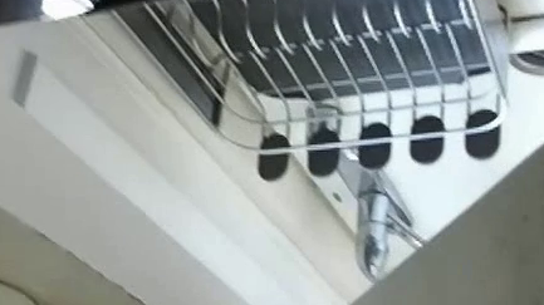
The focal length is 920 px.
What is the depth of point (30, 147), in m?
0.348
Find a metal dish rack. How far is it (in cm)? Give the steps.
Position in the image: (334, 55)
Endpoints: (205, 98), (487, 48)
Size in pixels = sqrt((487 - 205)**2 + (98 - 48)**2) = 286 px
True size ~ 29.1 cm
Distance = focal length * true size / size in pixels = 920 * 29.1 / 286 = 93.6 cm
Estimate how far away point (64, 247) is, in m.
0.367
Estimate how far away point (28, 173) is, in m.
0.348
